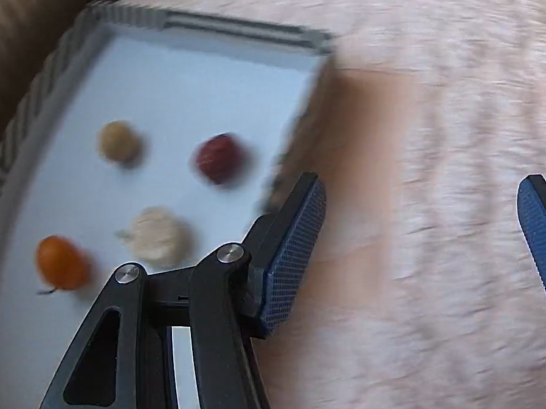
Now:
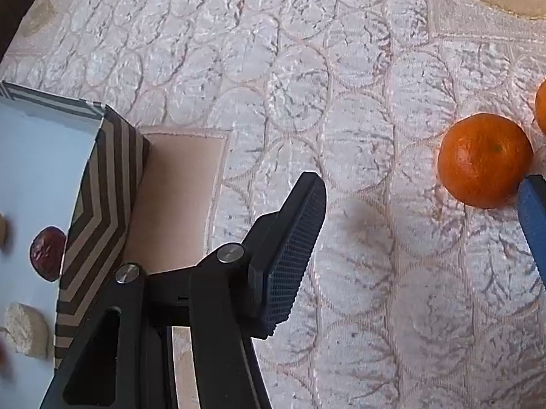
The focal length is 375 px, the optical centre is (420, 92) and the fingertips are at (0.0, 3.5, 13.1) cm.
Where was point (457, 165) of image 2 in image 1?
out of view
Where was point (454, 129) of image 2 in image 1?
out of view
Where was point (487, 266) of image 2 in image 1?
out of view
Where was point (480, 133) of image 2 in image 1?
out of view
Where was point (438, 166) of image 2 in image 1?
out of view
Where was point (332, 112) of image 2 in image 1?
[492, 66]
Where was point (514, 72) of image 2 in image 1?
out of view
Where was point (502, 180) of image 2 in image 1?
out of view
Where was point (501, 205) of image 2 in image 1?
out of view
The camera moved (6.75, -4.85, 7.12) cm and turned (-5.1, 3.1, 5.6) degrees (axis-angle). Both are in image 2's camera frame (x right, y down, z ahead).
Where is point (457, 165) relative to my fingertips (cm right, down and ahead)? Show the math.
Same point in image 1: out of view, so can't triangulate
Depth by eye ≈ 12.4 cm
Right of the camera = (x − centre x) × depth ÷ focal length = (457 − 420) × 12.4 ÷ 375 = 1.2 cm
Down from the camera = (y − centre y) × depth ÷ focal length = (165 − 92) × 12.4 ÷ 375 = 2.4 cm
Offset = (right, down, depth) − fingertips = (1.2, 2.4, 12.4) − (0.0, 3.5, 13.1) = (1.2, -1.1, -0.7) cm
Is that point where the fingertips would close? maybe
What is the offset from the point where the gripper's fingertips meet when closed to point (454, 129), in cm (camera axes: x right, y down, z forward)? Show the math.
Same point in image 1: out of view, so can't triangulate
Depth by eye ≈ 13.1 cm
Right of the camera = (x − centre x) × depth ÷ focal length = (454 − 420) × 13.1 ÷ 375 = 1.2 cm
Down from the camera = (y − centre y) × depth ÷ focal length = (129 − 92) × 13.1 ÷ 375 = 1.3 cm
Offset = (right, down, depth) − fingertips = (1.2, 1.3, 13.1) − (0.0, 3.5, 13.1) = (1.2, -2.2, 0.0) cm
Is that point where the fingertips would close? no
